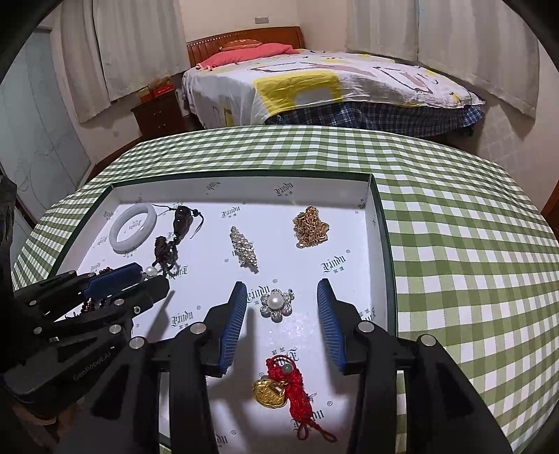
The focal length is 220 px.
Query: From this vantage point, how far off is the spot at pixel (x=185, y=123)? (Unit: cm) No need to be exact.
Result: The depth is 180 centimeters.
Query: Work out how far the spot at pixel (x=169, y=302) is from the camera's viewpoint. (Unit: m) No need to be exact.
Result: About 0.15 meters from the camera.
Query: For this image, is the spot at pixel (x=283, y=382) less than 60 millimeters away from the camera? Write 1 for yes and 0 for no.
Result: 0
